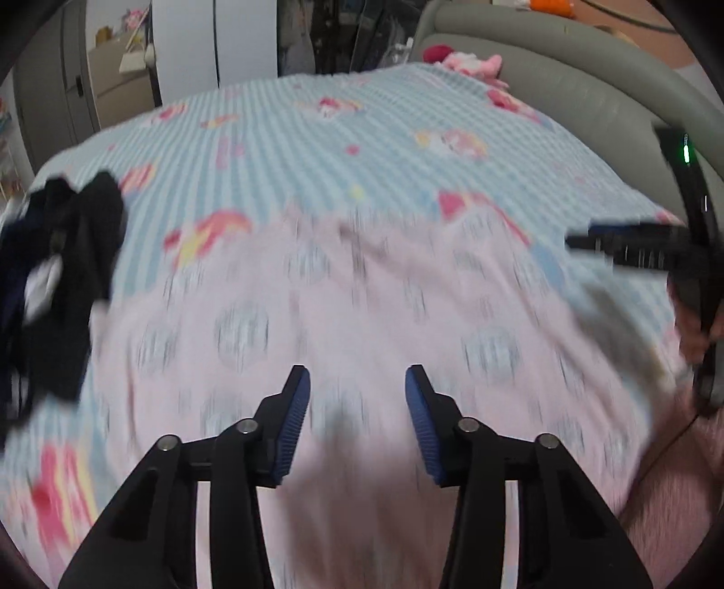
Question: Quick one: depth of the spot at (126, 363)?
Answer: Approx. 17.3 cm

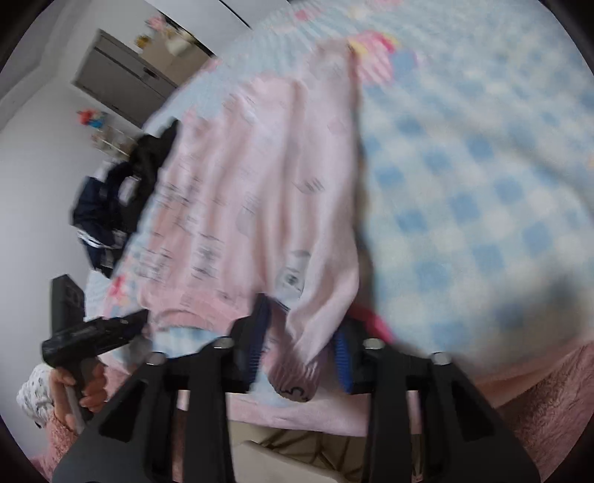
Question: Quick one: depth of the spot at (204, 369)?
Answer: Approx. 6.4 cm

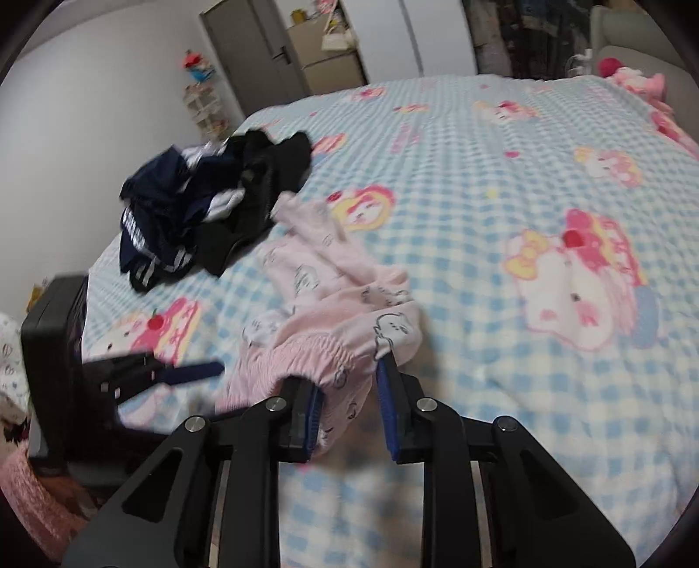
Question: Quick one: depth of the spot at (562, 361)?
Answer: Approx. 14.2 cm

